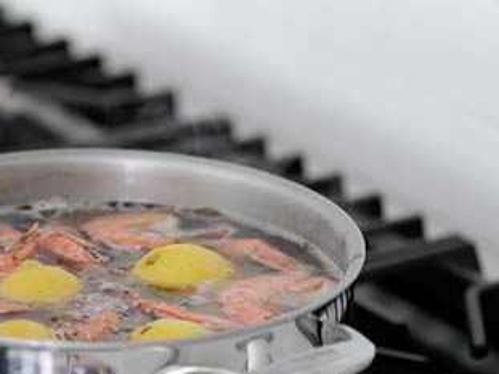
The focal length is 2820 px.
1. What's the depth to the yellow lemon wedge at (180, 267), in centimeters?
About 136 cm.
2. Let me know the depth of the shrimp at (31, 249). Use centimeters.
About 139 cm.
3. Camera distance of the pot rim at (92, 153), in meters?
About 1.44 m.
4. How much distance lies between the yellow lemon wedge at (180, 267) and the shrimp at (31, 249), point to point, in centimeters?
About 8 cm.
